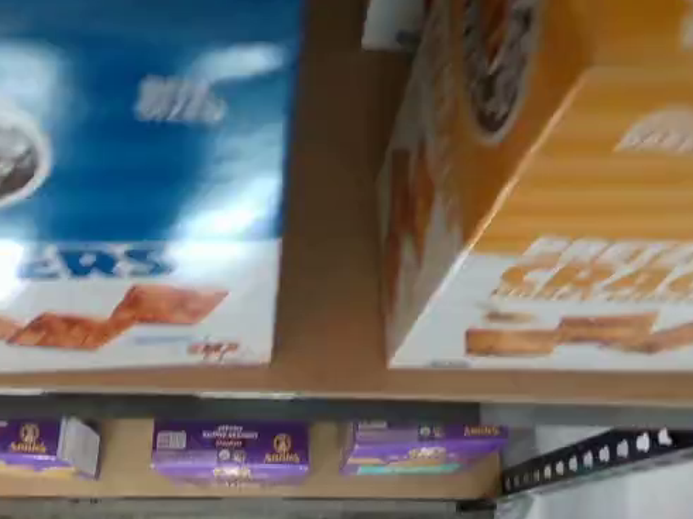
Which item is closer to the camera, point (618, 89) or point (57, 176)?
point (618, 89)

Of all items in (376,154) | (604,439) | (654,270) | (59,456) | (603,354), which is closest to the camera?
(654,270)

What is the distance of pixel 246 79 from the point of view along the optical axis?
12.8cm

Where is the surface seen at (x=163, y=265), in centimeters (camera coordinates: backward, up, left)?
(-20.4, -0.2, 4.4)

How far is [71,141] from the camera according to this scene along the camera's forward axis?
0.478 feet

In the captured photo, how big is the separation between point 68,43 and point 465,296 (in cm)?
13.7

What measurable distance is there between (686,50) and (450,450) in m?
0.70

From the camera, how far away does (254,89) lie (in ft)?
0.43

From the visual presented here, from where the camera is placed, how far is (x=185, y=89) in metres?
0.13

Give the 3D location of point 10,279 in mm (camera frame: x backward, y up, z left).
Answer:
(-207, -5, 83)

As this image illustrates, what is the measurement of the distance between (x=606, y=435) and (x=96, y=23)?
62.2 cm

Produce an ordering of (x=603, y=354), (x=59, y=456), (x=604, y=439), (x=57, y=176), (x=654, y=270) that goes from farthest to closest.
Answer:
(x=59, y=456) > (x=604, y=439) > (x=603, y=354) > (x=654, y=270) > (x=57, y=176)

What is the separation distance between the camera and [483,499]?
968 millimetres

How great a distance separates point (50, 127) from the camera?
14.2 centimetres

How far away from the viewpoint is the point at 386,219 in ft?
1.04

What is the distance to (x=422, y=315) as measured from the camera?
250 millimetres

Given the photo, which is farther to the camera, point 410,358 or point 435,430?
point 435,430

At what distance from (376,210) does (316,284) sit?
39mm

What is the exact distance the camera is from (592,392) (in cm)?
32.1

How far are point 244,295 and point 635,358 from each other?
148 mm

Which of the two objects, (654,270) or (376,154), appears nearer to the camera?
(654,270)

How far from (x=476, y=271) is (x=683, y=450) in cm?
38.3

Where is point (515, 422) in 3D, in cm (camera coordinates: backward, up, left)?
(-36.2, -6.9, -7.1)
